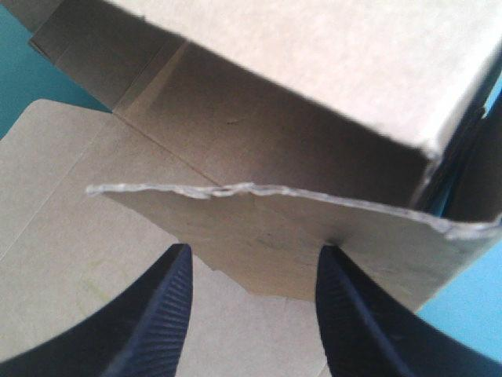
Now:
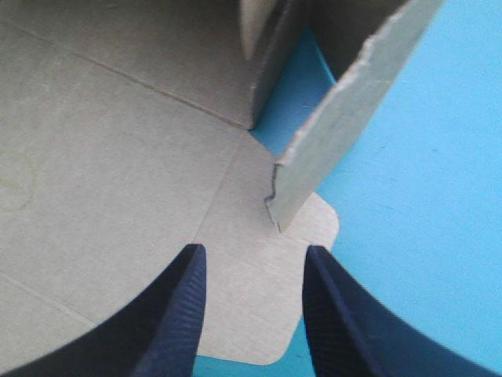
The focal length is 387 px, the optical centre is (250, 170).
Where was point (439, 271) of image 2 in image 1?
out of view
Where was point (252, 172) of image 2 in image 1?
hidden
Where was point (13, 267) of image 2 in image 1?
out of view
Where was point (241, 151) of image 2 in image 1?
hidden
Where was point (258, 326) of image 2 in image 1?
out of view
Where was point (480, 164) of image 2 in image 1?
out of view
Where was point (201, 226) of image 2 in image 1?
out of view
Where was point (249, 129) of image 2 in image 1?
hidden
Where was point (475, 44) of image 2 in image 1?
out of view
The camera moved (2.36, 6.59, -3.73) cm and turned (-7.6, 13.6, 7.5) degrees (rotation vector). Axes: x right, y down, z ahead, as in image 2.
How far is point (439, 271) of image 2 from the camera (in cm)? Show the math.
In image 1: out of view, so can't triangulate
Estimated depth ≈ 27.5 cm
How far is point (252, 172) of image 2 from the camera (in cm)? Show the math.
In image 1: hidden, so can't triangulate
Estimated depth ≈ 29.9 cm
